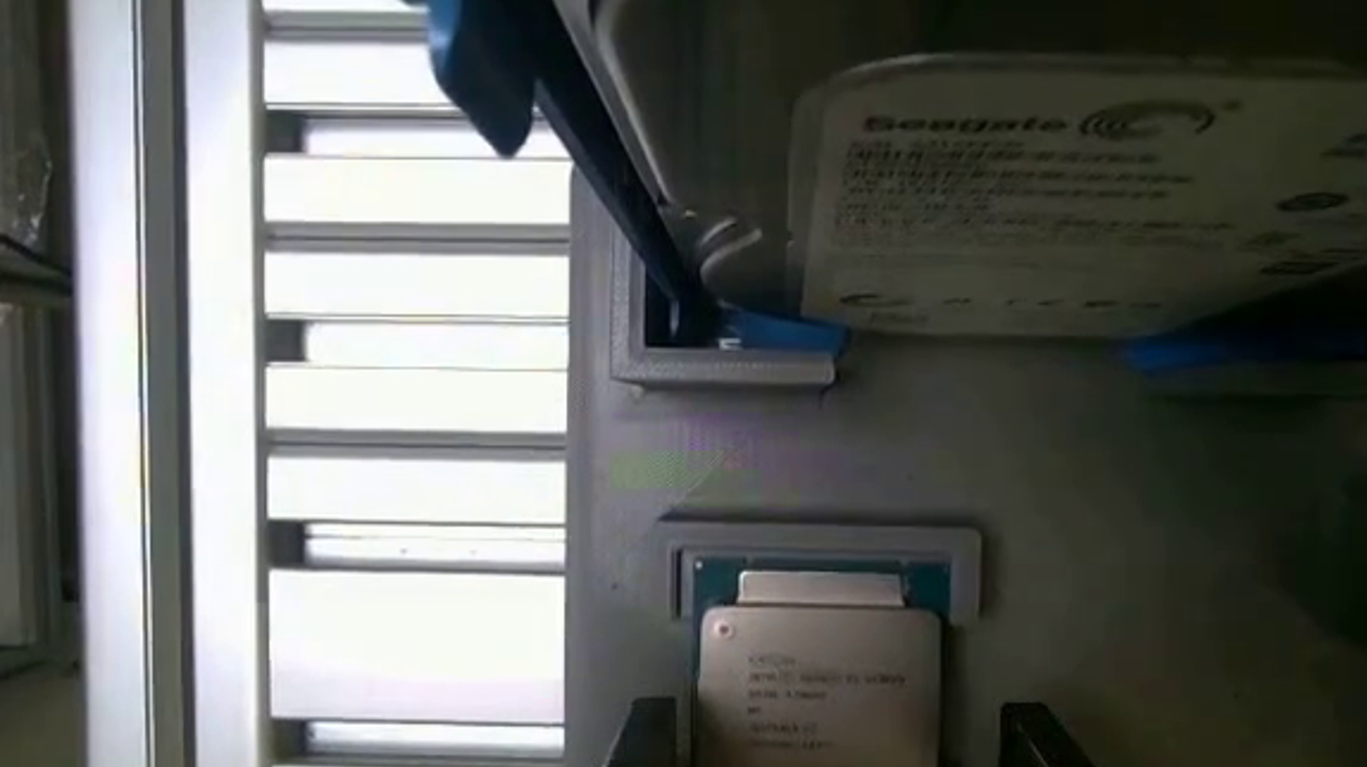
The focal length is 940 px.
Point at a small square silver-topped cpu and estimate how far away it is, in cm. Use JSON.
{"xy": [818, 694], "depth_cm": 16.2}
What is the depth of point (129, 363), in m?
0.18
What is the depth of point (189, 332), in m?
0.18
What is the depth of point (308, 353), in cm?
18.4
